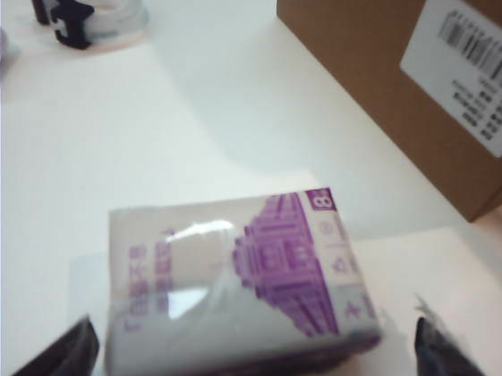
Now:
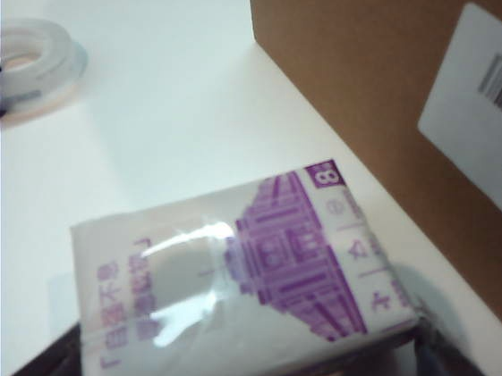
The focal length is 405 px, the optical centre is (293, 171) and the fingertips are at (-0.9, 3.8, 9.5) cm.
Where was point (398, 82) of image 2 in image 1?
[389, 37]
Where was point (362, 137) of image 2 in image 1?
[361, 80]
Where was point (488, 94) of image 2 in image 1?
[443, 37]
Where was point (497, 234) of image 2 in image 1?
[445, 130]
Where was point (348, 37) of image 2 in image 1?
[356, 8]
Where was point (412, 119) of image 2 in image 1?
[397, 61]
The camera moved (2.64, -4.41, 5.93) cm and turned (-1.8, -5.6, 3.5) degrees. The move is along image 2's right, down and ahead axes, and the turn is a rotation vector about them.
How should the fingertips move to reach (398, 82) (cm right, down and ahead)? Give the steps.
In image 1: (389, 37)
Lens distortion: small
With the camera's turn undone = (389, 37) rotated by (1.8, 5.6, -3.5) degrees = (424, 12)
Disparity in y = 12 - 82 = -70 px
Pixels from centre = 12 - 171 = -159 px
Depth = (focal length · move down - pixels from centre · move ahead) / disparity = (405 · (-4.41) - (-159) · 5.93) / (-70) = (-1786.05 - (-942.87)) / (-70) = -843.18 / (-70) = 12.0 cm
Right of the camera = (x - centre x) · depth / focal length = (398 - 293) · 12.0 / 405 = 3.1 cm
Down from the camera = (y - centre y) · depth / focal length = (82 - 171) · 12.0 / 405 = -2.6 cm
From the fingertips = (right, down, depth) - fingertips = (3.1, -2.6, 12.0) - (-0.9, 3.8, 9.5) = (4.0, -6.4, 2.5) cm
Between the fingers? no
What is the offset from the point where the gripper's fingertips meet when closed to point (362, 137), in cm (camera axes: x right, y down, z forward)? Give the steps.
In image 1: (361, 80)
Lens distortion: small
With the camera's turn undone = (361, 80) rotated by (1.8, 5.6, -3.5) degrees = (397, 59)
Disparity in y = 59 - 137 = -78 px
Pixels from centre = 59 - 171 = -112 px
Depth = (focal length · move down - pixels from centre · move ahead) / disparity = (405 · (-4.41) - (-112) · 5.93) / (-78) = (-1786.05 - (-664.16)) / (-78) = -1121.89 / (-78) = 14.4 cm
Right of the camera = (x - centre x) · depth / focal length = (362 - 293) · 14.4 / 405 = 2.5 cm
Down from the camera = (y - centre y) · depth / focal length = (137 - 171) · 14.4 / 405 = -1.2 cm
From the fingertips = (right, down, depth) - fingertips = (2.5, -1.2, 14.4) - (-0.9, 3.8, 9.5) = (3.4, -5.0, 4.9) cm
Between the fingers? no
